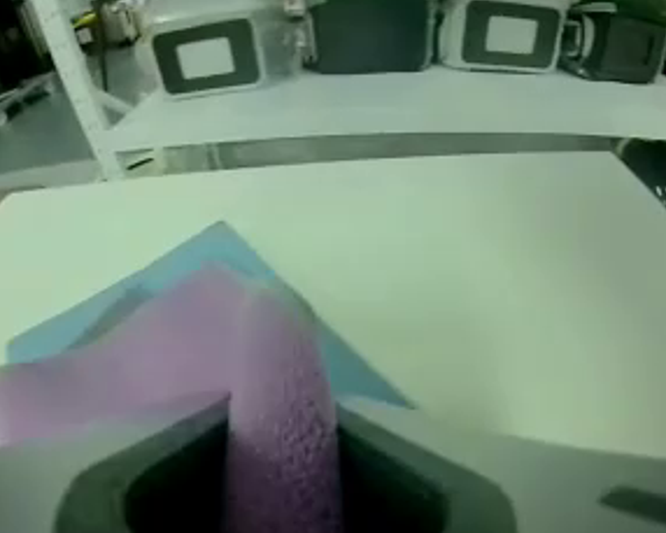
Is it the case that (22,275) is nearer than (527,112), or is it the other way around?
(22,275)

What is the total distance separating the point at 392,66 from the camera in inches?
28.95

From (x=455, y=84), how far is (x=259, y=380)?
31.20 inches

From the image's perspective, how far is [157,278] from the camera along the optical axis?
181mm

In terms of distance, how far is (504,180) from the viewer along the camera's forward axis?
0.807ft

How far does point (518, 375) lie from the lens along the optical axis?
0.149 m

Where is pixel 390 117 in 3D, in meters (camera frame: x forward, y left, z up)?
(0.623, -0.112, 0.276)

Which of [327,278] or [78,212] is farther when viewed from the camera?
[78,212]

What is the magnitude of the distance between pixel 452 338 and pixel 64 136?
8.169ft

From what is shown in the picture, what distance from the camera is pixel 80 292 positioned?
0.615 feet

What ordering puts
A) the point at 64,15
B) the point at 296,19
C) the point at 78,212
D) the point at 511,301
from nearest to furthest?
the point at 511,301, the point at 78,212, the point at 64,15, the point at 296,19

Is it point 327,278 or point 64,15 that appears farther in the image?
point 64,15

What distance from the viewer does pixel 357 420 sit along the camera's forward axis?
0.096 meters

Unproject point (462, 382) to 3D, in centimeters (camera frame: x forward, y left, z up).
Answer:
(14.9, -5.6, -5.0)

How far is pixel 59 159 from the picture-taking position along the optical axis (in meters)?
1.474

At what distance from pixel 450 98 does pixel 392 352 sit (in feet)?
2.169

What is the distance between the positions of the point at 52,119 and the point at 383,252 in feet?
9.841

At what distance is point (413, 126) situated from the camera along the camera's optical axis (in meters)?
0.628

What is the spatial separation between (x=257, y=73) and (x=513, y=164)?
62.4cm

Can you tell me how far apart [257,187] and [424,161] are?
132mm

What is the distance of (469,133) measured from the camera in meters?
0.676

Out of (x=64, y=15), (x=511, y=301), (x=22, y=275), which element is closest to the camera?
(x=511, y=301)

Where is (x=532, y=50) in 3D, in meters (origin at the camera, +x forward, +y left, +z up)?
(0.693, -0.484, 0.487)
